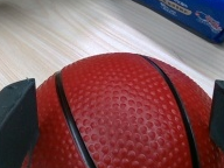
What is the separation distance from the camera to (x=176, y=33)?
12.05 inches

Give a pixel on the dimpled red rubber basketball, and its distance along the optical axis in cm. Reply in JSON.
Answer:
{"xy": [128, 135], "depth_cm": 8.7}

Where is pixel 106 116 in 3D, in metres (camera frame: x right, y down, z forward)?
(-0.002, 0.011, 0.090)

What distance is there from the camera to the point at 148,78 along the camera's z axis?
103 mm

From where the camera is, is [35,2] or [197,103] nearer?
[197,103]

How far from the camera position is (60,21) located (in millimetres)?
320

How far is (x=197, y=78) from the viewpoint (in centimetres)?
26.5

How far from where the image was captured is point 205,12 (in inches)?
10.10

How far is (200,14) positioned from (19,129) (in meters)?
0.242

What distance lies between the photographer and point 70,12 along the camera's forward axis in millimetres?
331

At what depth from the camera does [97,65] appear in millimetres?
113

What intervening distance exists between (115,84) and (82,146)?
0.087 feet

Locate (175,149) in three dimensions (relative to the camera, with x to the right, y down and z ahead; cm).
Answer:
(2.2, 2.3, 8.8)

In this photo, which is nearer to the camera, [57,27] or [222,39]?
[222,39]

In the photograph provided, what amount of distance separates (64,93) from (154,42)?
214 mm

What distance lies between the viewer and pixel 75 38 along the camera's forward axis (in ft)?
0.987

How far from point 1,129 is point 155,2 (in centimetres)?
28.2

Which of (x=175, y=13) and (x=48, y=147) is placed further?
(x=175, y=13)
